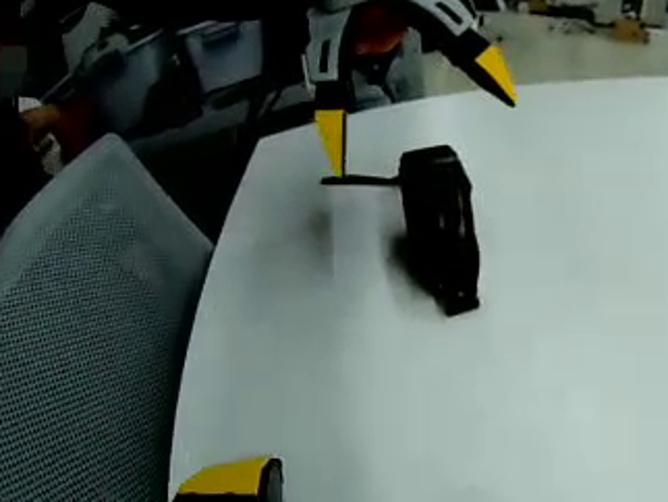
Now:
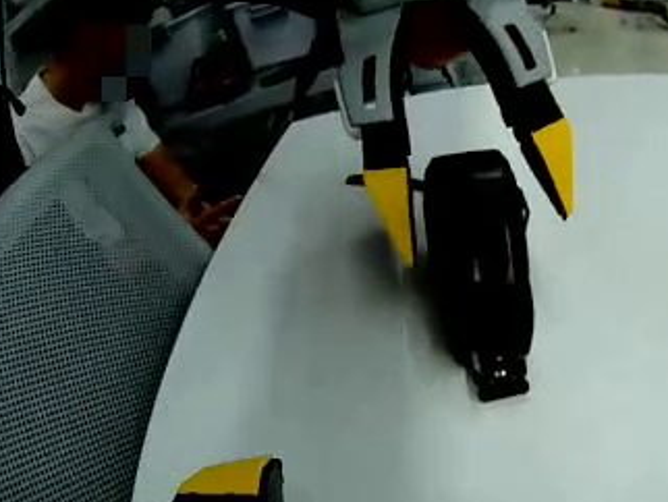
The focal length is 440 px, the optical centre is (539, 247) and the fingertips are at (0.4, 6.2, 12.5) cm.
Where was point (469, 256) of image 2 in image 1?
[436, 212]
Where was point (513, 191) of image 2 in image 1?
[460, 171]
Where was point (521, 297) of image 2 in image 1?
[471, 249]
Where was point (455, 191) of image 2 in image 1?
[427, 172]
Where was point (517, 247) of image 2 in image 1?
[466, 207]
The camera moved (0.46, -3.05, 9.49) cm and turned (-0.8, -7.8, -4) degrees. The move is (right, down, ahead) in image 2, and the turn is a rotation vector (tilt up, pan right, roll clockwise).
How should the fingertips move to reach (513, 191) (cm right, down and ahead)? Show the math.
Match in image 1: (460, 171)
Lens distortion: too large to triangulate
Estimated depth ≈ 19.0 cm
Right of the camera = (x - centre x) * depth / focal length = (513 - 539) * 19.0 / 440 = -1.1 cm
Down from the camera = (y - centre y) * depth / focal length = (191 - 247) * 19.0 / 440 = -2.4 cm
Offset = (right, down, depth) - fingertips = (-1.1, -2.4, 19.0) - (0.4, 6.2, 12.5) = (-1.5, -8.6, 6.5) cm
Between the fingers? no
